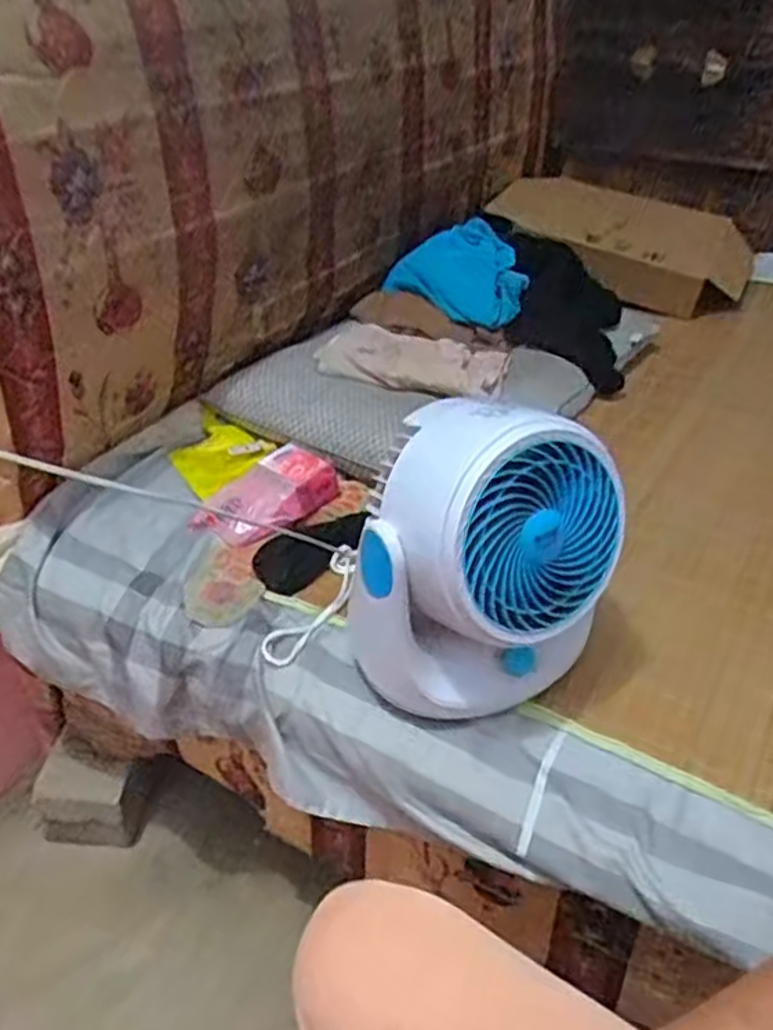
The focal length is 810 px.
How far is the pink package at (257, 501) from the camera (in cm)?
94.4
